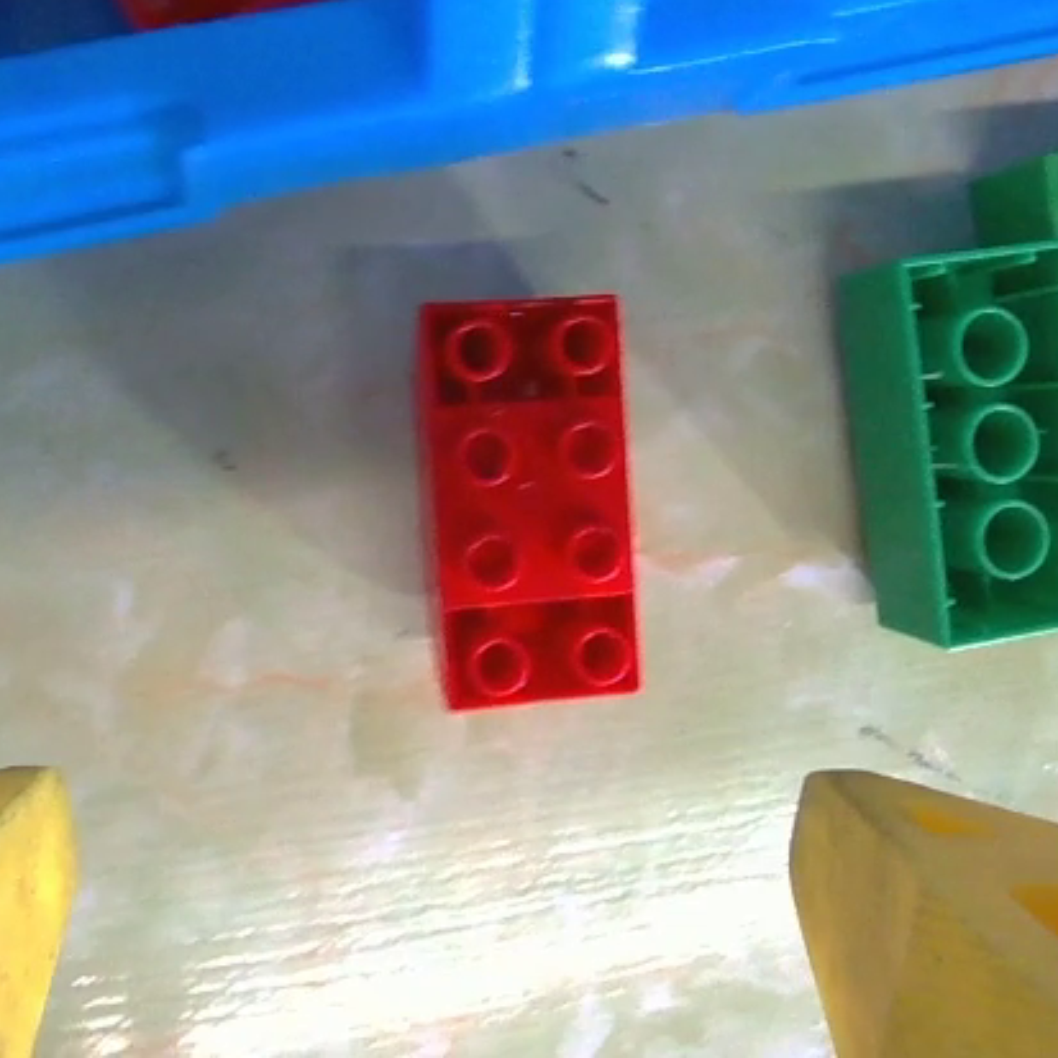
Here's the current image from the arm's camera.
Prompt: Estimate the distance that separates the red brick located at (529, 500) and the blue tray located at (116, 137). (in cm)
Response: 8.0cm.

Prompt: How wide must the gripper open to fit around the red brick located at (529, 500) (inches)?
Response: 1.2in.

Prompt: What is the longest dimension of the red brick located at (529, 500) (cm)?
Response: 6.3cm.

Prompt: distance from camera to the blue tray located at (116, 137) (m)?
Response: 0.115m.

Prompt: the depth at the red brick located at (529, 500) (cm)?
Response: 15.6cm.

